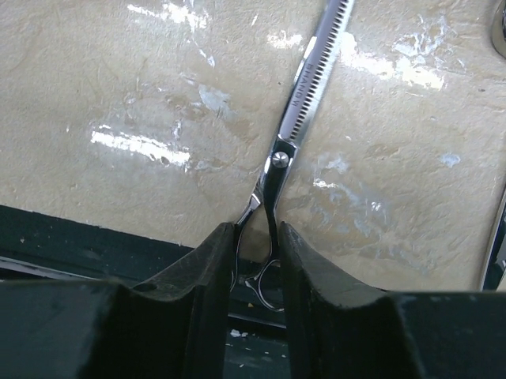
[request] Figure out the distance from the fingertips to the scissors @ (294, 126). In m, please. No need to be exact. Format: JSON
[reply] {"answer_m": 0.05}
